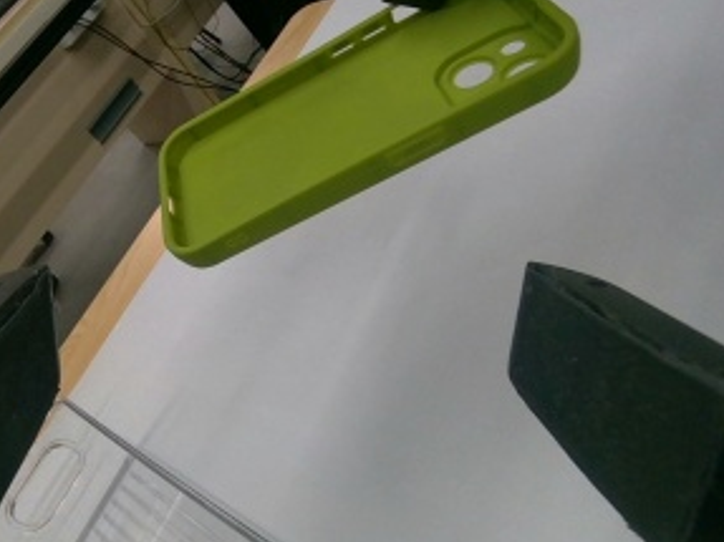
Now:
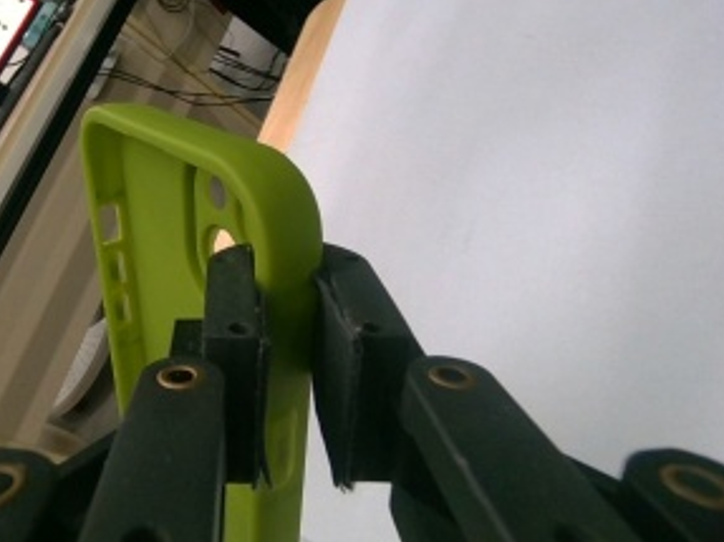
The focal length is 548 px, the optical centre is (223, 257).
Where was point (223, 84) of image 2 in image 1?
[199, 66]
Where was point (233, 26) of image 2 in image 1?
[221, 11]
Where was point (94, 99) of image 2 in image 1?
[67, 48]
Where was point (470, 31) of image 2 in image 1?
hidden
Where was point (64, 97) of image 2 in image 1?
[37, 36]
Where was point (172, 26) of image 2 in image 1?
out of view
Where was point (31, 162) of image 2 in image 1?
out of view
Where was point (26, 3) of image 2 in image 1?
out of view
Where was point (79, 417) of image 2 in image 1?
out of view
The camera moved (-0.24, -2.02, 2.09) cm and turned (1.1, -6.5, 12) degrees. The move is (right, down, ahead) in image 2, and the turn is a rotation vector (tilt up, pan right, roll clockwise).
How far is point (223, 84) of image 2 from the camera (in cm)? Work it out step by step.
Same point in image 1: (199, 66)
Lens distortion: small
Corrected for the turn = (199, 66) rotated by (-1.1, 6.5, -12) degrees = (223, 81)
Shift in y = 81 − 84 = -3 px, too small to triangulate
Depth by eye ≈ 177.9 cm
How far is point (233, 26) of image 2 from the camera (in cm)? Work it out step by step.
Same point in image 1: (221, 11)
Lens distortion: small
Corrected for the turn = (221, 11) rotated by (-1.1, 6.5, -12) degrees = (233, 23)
Shift in y = 23 − 26 = -3 px, too small to triangulate
Depth by eye ≈ 182.2 cm
